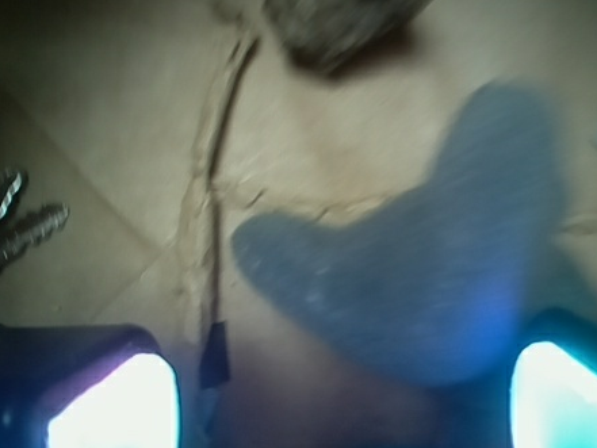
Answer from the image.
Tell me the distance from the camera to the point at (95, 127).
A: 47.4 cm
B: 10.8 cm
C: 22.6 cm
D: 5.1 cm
B
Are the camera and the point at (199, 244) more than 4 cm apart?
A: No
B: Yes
B
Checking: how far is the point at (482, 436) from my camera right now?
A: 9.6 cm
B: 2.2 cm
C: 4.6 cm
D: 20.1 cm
A
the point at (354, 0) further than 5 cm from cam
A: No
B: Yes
B
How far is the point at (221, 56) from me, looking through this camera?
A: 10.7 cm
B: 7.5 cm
A
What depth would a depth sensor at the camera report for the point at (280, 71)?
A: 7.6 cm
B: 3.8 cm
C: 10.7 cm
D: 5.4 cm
C
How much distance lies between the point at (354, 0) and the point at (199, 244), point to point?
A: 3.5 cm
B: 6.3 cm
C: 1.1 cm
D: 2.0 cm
B
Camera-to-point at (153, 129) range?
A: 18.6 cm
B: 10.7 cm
B
